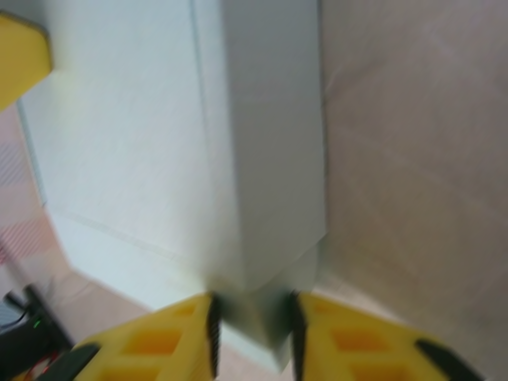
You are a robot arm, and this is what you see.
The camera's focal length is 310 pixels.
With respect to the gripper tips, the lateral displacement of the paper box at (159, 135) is three centimetres left.
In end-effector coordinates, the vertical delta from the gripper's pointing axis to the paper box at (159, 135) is five centimetres up.
